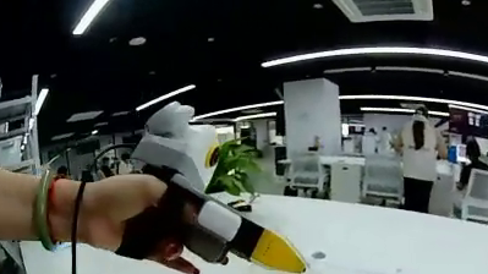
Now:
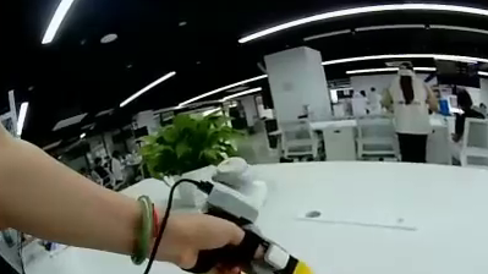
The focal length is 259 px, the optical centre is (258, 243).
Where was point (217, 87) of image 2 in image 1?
[232, 106]
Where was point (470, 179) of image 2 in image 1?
[467, 233]
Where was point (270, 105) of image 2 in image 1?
[282, 132]
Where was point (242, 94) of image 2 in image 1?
[256, 117]
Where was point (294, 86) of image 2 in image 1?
[308, 116]
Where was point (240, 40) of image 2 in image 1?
[263, 64]
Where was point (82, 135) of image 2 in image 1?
[94, 131]
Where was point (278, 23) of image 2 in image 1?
[301, 53]
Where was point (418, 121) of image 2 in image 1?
[426, 167]
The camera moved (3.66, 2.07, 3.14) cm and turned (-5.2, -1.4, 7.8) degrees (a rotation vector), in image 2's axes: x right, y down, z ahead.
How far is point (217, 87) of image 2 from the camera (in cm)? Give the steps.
Match in image 1: (232, 106)
Lens distortion: too large to triangulate
Estimated depth: about 484.3 cm
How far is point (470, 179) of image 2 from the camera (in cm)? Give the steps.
Match in image 1: (467, 233)
Lens distortion: too large to triangulate
Estimated depth: about 64.6 cm
